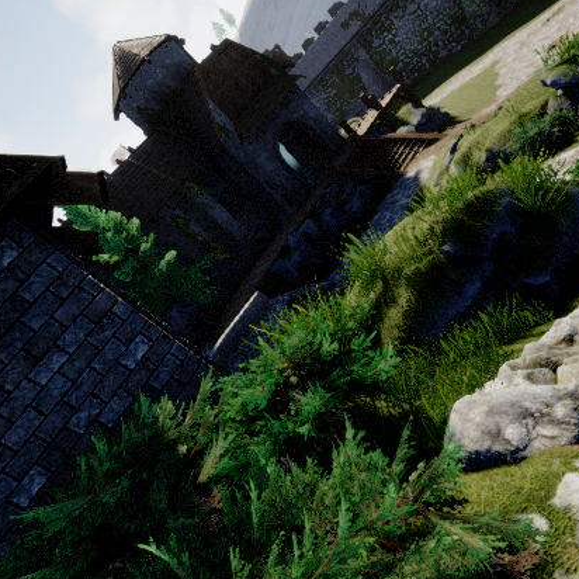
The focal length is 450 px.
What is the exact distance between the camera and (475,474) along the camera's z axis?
8.58 ft

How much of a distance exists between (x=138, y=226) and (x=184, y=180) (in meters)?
6.17

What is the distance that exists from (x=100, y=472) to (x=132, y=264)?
20350 mm

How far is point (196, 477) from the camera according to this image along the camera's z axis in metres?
3.73

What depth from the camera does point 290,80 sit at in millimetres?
28611

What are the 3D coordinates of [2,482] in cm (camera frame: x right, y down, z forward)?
(-264, 179, 404)

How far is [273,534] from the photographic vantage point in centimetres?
220

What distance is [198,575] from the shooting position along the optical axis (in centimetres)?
209

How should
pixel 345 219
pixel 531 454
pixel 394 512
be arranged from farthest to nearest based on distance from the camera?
pixel 345 219
pixel 531 454
pixel 394 512

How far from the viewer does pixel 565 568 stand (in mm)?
1694

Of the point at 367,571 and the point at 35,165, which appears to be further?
the point at 35,165

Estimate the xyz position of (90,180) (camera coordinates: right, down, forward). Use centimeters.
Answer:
(-179, -95, 431)

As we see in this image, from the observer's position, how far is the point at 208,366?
5192 millimetres

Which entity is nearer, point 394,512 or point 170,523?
point 394,512

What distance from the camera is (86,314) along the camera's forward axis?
4.67 m

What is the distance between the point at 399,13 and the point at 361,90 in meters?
9.50

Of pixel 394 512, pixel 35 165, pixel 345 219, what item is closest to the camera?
pixel 394 512

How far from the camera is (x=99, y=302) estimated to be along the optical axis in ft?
15.6

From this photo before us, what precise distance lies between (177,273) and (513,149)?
1623cm

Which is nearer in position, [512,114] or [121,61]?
[512,114]

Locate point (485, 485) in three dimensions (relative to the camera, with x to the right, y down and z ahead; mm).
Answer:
(1099, 1100, 2359)

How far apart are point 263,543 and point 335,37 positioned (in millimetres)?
56601

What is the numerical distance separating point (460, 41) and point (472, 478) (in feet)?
168
